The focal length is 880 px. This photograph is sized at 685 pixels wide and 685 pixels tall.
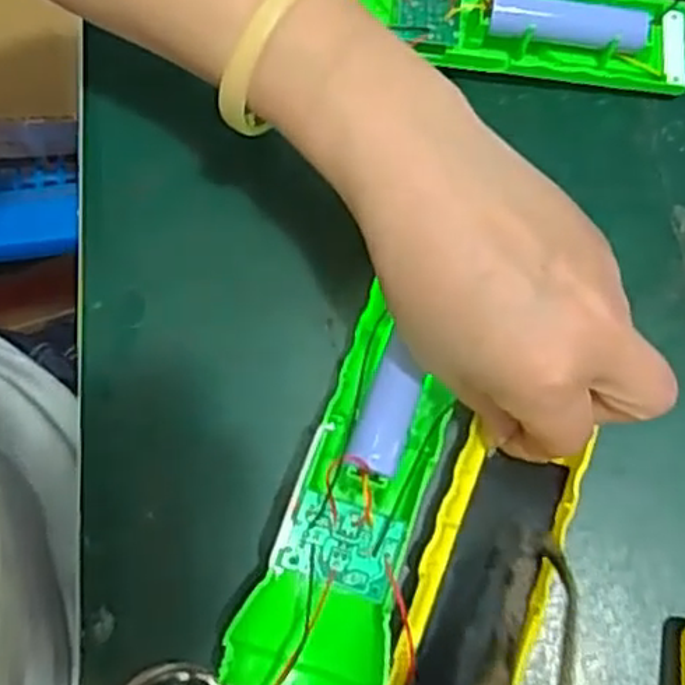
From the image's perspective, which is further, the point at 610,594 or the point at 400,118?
the point at 610,594

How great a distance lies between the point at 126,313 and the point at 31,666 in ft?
0.416

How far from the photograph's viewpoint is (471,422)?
1.056 feet

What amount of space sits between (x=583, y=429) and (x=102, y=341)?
0.183 meters

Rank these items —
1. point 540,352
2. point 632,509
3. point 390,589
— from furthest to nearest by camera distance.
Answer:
1. point 632,509
2. point 390,589
3. point 540,352

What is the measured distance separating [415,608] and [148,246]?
0.169 metres

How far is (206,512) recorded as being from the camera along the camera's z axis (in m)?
0.327

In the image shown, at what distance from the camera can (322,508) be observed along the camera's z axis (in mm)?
307

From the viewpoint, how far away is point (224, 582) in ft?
1.051

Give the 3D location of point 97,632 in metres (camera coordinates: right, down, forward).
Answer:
(-0.084, 0.098, 0.327)

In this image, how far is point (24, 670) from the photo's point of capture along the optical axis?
12.87 inches

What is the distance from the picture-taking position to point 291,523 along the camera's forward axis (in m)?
0.306

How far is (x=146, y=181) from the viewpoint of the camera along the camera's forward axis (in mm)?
360

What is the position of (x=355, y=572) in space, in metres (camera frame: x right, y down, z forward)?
(0.005, 0.074, 0.302)

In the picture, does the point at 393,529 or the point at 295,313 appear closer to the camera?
the point at 393,529

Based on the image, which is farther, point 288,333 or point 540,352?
point 288,333

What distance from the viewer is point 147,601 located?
0.326 meters

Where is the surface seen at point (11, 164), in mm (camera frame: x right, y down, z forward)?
(-216, -118, 575)

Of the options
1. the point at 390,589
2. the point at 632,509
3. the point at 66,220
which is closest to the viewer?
the point at 390,589

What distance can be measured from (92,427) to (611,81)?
25.0 centimetres

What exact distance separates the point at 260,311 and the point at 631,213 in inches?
6.12

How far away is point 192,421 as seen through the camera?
333 millimetres
